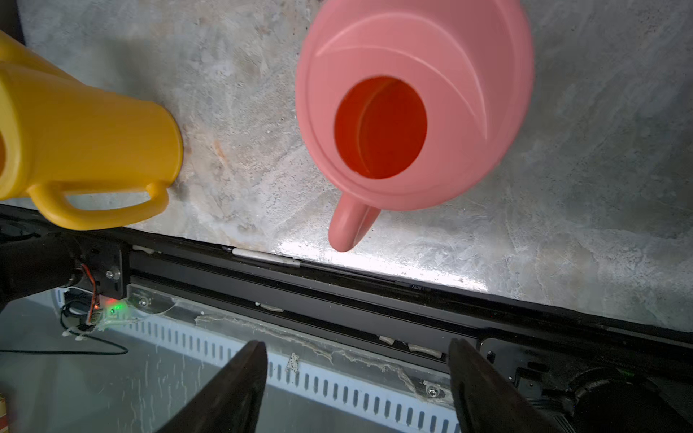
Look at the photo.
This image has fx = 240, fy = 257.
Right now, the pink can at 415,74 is 104 millimeters from the gripper tips.
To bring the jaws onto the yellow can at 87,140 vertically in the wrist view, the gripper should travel 51 millimeters up.
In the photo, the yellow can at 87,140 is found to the left of the gripper.
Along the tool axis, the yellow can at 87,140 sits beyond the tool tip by 133 millimeters.
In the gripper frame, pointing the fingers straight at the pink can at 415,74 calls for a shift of 24 millimeters right and 91 millimeters up.
